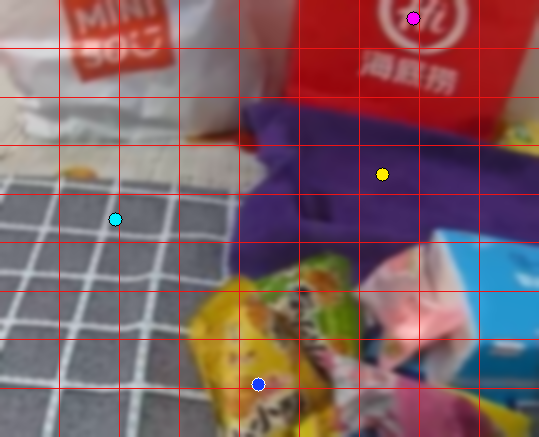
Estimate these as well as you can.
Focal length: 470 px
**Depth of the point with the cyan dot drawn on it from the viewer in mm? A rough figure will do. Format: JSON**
{"answer_mm": 310}

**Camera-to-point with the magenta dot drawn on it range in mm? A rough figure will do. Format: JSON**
{"answer_mm": 402}

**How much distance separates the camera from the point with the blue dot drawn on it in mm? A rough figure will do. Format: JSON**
{"answer_mm": 180}

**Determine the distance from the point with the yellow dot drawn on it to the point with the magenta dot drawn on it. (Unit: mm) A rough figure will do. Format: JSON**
{"answer_mm": 159}

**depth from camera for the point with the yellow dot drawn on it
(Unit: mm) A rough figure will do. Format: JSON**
{"answer_mm": 416}

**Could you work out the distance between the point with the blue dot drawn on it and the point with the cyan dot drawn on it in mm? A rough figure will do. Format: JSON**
{"answer_mm": 178}

